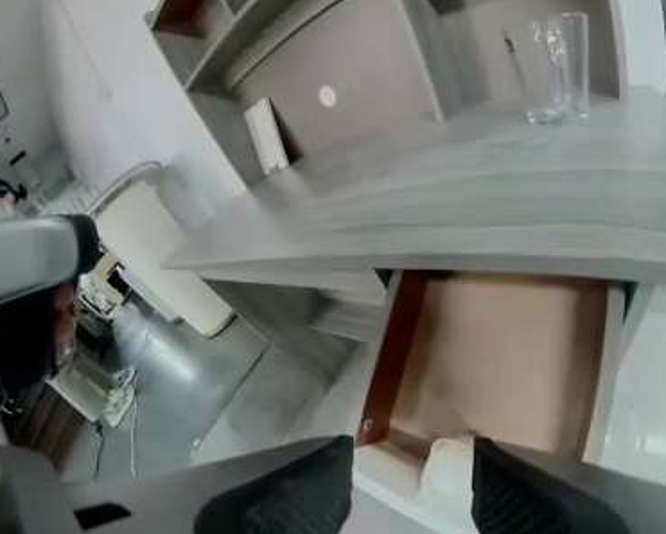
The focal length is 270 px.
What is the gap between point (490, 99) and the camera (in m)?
0.390

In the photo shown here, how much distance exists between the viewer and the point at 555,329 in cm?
16.5

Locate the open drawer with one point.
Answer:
(499, 340)

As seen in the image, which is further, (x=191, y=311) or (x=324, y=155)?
(x=191, y=311)

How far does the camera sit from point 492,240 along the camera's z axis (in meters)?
0.111

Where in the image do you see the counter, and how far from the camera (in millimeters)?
(562, 204), 103 millimeters

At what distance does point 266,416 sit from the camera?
923 mm

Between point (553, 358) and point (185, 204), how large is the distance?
1.759 meters

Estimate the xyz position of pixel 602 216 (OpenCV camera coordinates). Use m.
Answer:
(0.117, -0.028, 0.083)

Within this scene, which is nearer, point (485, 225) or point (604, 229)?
point (604, 229)

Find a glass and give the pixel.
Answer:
(566, 71)

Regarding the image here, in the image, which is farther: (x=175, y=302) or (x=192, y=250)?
(x=175, y=302)

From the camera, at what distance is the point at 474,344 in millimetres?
212

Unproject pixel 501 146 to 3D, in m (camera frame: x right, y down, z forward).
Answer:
(0.136, -0.110, 0.195)

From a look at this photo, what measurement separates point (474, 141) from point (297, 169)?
1.510 ft

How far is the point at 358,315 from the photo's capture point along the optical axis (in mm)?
870

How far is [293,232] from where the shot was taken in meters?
0.269

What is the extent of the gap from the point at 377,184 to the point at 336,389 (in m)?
0.940

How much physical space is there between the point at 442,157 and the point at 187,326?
5.829ft

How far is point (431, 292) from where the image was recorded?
0.859 ft
